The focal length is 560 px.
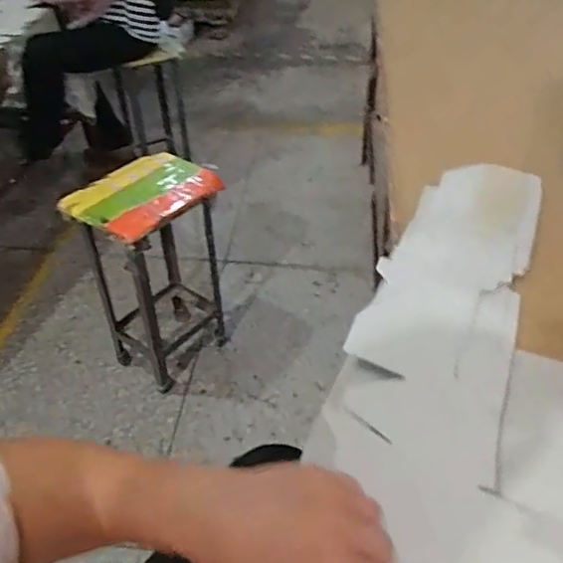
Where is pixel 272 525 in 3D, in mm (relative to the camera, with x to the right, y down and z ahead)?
(-5, 137, 317)

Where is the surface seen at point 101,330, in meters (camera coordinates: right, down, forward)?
(-0.529, 0.145, 1.659)

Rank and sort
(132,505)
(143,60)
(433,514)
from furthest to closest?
(143,60)
(433,514)
(132,505)

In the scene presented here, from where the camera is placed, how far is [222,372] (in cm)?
151.5

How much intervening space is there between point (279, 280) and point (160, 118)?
46.93 inches

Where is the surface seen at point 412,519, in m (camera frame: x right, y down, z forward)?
(0.141, 0.258, 0.609)

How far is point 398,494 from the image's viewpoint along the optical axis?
0.620 m

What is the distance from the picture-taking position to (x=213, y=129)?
8.664ft

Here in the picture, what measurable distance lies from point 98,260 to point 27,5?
792 mm

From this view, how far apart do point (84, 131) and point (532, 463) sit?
2.129 m

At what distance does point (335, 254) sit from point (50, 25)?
3.686 feet

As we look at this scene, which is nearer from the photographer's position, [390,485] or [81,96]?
[390,485]

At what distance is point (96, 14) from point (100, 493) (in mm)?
1616

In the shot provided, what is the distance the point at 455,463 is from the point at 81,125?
2.083 meters

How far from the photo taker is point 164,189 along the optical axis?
49.91 inches

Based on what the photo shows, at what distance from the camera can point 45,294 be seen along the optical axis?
1694mm

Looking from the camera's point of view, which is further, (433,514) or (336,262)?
(336,262)

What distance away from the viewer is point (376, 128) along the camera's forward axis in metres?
2.040

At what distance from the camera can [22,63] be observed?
7.081 ft

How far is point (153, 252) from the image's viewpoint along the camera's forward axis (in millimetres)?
1848

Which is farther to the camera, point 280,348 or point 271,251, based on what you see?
point 271,251

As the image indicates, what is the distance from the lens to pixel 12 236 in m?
1.936

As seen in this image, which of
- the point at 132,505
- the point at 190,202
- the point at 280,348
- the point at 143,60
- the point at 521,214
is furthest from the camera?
the point at 143,60
